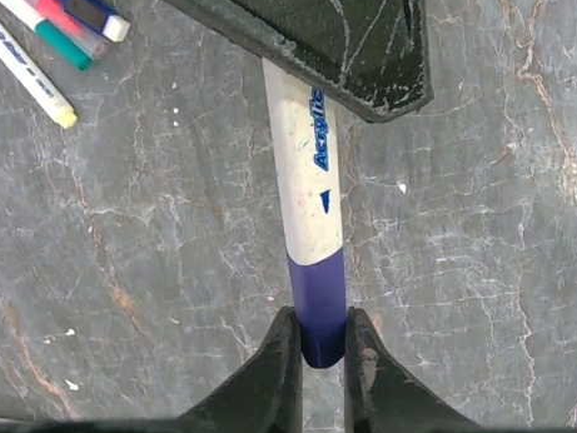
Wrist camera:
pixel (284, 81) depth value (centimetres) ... 9.7
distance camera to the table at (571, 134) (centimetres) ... 25.1
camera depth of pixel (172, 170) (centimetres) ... 32.3
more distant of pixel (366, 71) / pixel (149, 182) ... pixel (149, 182)
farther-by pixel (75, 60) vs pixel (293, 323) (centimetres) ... 18.5
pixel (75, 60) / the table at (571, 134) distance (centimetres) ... 26.1
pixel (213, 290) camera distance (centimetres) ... 34.1
